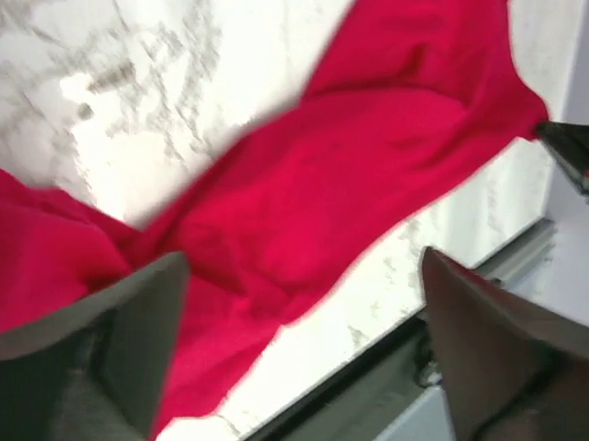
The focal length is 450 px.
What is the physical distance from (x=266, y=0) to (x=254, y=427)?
1.084 ft

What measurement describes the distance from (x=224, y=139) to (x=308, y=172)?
62 mm

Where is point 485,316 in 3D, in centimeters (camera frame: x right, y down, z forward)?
(4.1, 2.1, 9.6)

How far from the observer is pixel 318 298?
0.345 metres

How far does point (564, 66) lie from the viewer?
0.585 metres

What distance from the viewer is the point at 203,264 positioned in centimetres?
26.6

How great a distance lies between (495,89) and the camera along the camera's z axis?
1.430ft

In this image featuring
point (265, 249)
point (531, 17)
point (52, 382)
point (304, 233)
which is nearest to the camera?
point (52, 382)

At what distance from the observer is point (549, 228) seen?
0.752m

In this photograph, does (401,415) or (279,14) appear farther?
(401,415)

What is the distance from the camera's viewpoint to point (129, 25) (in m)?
0.218

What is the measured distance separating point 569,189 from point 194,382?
0.705m

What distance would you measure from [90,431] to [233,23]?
0.225 metres

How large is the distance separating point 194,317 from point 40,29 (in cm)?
16.1

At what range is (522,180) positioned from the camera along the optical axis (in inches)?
23.98

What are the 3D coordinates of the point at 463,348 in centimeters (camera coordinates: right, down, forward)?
(4.2, 3.1, 11.1)

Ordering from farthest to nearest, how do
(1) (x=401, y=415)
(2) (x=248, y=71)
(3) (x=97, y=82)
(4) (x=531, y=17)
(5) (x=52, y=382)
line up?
(1) (x=401, y=415)
(4) (x=531, y=17)
(2) (x=248, y=71)
(3) (x=97, y=82)
(5) (x=52, y=382)

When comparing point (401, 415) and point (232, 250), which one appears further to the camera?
point (401, 415)

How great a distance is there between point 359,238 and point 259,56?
16.7 cm

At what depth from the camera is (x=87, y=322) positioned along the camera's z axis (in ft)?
0.284

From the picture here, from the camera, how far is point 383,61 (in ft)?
1.107

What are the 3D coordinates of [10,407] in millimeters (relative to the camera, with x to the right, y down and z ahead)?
(-39, 26, 64)

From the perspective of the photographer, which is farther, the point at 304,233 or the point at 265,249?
the point at 304,233
